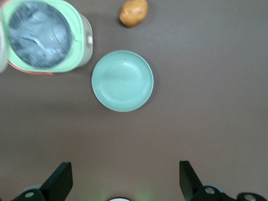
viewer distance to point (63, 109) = 62.6 centimeters
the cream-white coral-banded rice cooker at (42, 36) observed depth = 39.3 centimeters
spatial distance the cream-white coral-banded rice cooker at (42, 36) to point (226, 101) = 58.6 centimeters
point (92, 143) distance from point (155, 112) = 25.2 centimeters
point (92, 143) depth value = 65.7 centimeters
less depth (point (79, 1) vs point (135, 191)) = Point (79, 1)
